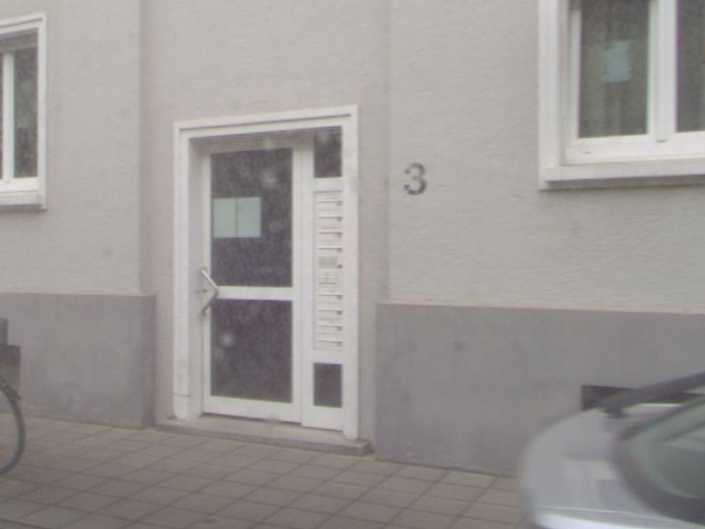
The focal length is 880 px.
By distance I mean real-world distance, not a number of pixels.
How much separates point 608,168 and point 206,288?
3.09 metres

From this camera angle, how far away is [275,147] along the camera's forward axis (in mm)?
6762

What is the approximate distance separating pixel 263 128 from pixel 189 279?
1.28m

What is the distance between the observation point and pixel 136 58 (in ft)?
22.4

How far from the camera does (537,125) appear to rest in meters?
5.73

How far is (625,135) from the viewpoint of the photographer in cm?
593

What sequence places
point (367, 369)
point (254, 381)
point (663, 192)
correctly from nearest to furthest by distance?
point (663, 192) < point (367, 369) < point (254, 381)

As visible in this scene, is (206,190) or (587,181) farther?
(206,190)

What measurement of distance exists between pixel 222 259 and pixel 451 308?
76.8 inches

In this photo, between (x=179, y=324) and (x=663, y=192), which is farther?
(x=179, y=324)

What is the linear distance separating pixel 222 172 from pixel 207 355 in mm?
1414

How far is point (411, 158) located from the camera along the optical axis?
601 centimetres

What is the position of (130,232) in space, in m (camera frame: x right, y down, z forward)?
(-1.77, -0.25, 6.89)

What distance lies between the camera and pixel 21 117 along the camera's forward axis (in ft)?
25.4

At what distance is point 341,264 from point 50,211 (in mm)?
2570

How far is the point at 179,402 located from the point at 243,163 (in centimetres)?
188

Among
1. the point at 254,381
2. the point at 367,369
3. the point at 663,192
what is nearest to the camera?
the point at 663,192

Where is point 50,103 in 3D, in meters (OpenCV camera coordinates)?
(-2.54, -1.31, 7.16)

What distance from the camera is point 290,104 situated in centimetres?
646

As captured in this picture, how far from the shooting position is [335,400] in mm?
6589

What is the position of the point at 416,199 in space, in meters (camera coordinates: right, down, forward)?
(0.41, -0.42, 6.03)

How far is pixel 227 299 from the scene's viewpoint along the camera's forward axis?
6.93 meters

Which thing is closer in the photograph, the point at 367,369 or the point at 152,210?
the point at 367,369
